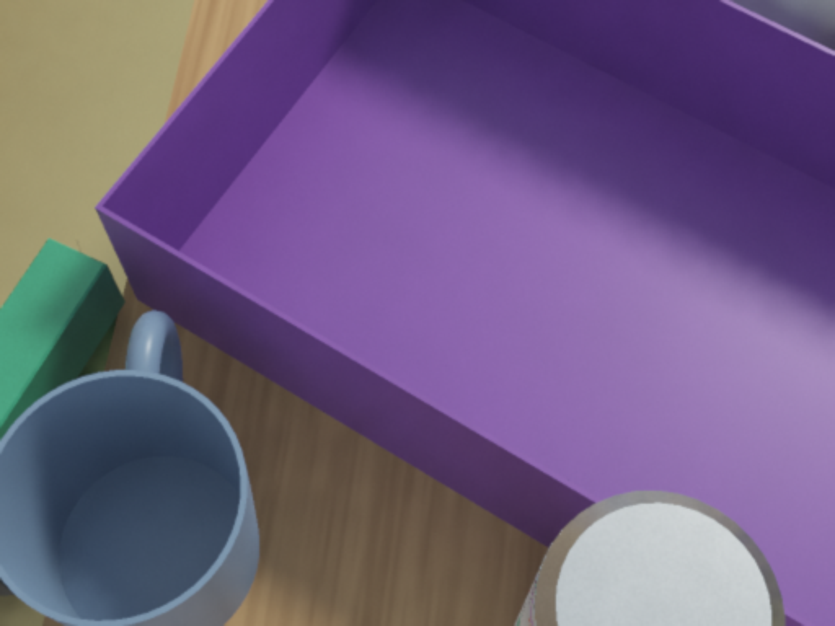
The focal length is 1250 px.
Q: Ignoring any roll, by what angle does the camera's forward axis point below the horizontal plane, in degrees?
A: 66°.
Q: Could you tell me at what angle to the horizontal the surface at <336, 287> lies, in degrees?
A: 0°.
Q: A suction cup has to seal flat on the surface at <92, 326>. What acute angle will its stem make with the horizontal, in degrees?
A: 0°.
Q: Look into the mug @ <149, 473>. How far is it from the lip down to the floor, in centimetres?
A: 6 cm.
